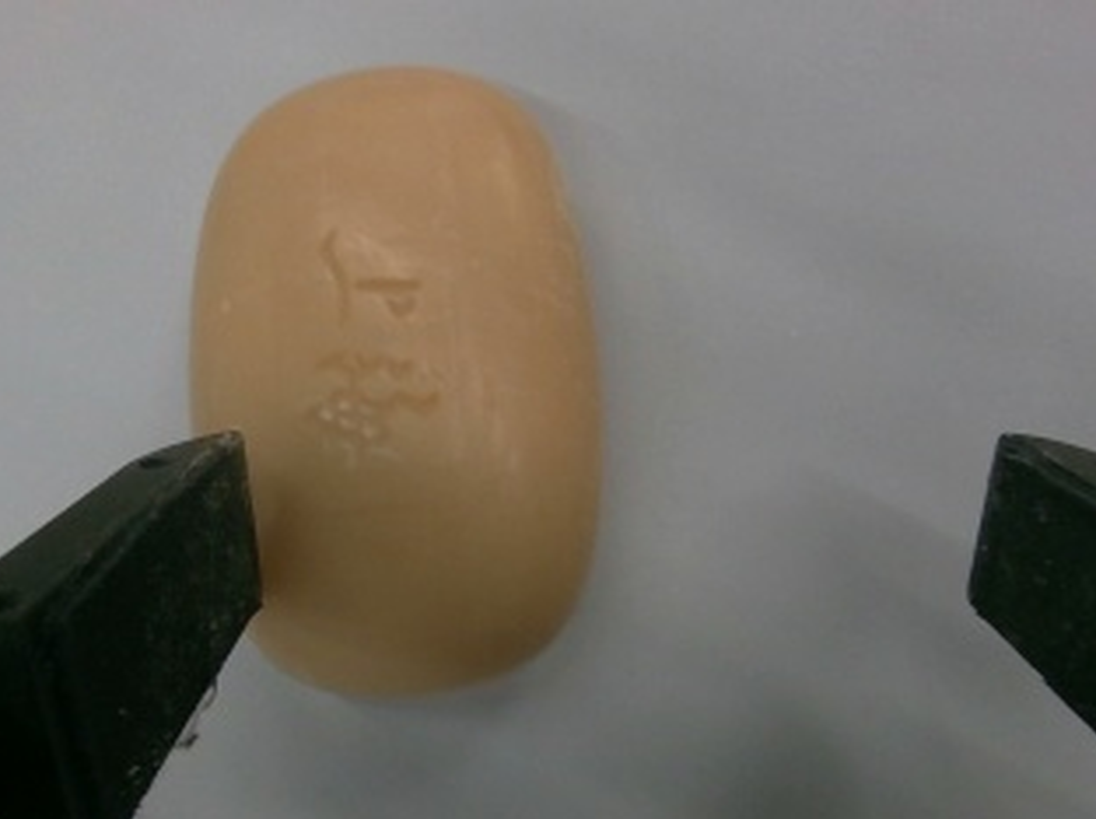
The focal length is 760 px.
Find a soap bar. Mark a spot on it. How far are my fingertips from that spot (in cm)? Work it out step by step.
Where the fingertips would meet: pixel (612, 463), depth: about 11.2 cm
Soap bar: pixel (397, 369), depth: about 9.7 cm
Ahead = object depth - fingertip depth = 9.7 - 11.2 = -1.5 cm
Right of the fingertips: about -2.8 cm
Down from the fingertips: about -1.3 cm
Total distance = sqrt(ahead^2 + right^2 + down^2) = sqrt((-1.5)^2 + (-2.8)^2 + (-1.3)^2) = 3.4 cm
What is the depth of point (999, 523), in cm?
8.4
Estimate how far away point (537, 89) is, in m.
0.128
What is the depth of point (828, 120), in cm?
12.3
